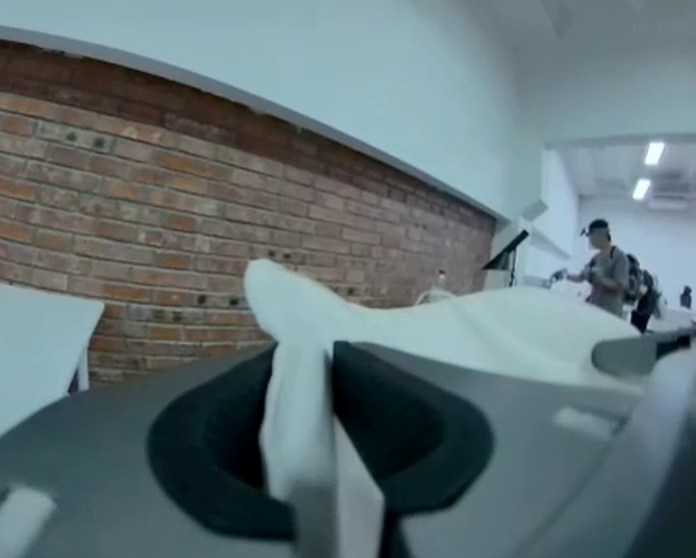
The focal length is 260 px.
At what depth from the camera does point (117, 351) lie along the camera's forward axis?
62.7 centimetres

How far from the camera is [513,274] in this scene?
4.329ft

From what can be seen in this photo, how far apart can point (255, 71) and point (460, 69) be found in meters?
1.299

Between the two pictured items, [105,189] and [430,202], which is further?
[430,202]

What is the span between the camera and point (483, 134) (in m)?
1.425

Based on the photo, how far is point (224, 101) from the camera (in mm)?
615

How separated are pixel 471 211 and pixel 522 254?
0.829 metres

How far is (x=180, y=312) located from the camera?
2.387ft

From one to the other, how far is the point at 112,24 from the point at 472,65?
1885 millimetres

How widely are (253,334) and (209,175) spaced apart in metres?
0.583

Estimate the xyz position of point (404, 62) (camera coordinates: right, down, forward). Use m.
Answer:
(0.284, -0.916, 0.867)

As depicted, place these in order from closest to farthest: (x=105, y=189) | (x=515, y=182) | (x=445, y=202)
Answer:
(x=105, y=189) → (x=445, y=202) → (x=515, y=182)

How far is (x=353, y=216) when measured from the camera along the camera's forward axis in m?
1.071

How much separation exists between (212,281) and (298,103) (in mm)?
634

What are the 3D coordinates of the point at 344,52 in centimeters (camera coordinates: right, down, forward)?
(1.5, -78.4, 68.1)

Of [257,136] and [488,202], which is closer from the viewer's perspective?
[257,136]

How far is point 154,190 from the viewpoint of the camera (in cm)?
57.8

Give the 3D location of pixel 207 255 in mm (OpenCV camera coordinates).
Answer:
(-439, -59, 736)

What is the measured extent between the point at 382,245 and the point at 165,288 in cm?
92.8

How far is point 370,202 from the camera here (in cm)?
111.4

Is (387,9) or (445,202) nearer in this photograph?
(387,9)

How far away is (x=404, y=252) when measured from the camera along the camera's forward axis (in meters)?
1.351

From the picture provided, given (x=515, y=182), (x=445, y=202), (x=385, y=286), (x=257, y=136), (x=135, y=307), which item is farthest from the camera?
(x=515, y=182)
